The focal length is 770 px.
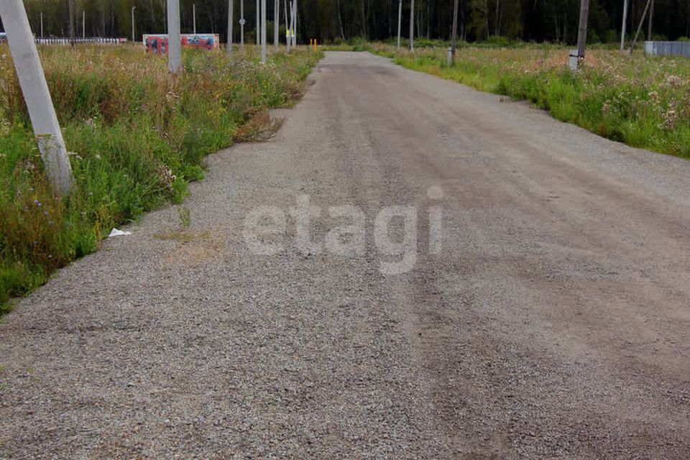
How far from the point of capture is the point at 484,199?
29.3ft

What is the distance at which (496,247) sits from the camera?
7.04 metres

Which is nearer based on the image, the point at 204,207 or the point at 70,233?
the point at 70,233

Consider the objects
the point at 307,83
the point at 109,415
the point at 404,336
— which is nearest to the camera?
the point at 109,415

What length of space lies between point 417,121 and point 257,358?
40.5ft

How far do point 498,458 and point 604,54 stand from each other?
43623mm

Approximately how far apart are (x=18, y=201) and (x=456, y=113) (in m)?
13.0

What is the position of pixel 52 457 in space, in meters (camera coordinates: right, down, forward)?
(-1.36, 1.06, 3.61)

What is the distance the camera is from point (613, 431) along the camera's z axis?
3.89 m

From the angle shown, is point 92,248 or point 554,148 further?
point 554,148

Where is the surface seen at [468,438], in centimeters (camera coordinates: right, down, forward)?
(61, 103, 382)

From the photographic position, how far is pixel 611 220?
798 centimetres

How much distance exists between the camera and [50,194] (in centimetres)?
701

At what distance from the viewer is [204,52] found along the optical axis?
26859mm

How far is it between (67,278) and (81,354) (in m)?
1.56

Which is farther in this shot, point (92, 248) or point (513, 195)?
point (513, 195)

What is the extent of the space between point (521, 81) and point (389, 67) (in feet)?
84.7

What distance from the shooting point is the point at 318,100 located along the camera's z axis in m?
22.3

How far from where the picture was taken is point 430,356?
4.73 m

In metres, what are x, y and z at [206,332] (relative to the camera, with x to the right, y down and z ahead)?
(-0.90, 0.67, 5.06)

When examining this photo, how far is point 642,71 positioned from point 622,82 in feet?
11.3

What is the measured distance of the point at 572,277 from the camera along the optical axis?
623 cm

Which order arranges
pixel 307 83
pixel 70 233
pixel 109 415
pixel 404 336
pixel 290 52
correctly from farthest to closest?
pixel 290 52
pixel 307 83
pixel 70 233
pixel 404 336
pixel 109 415
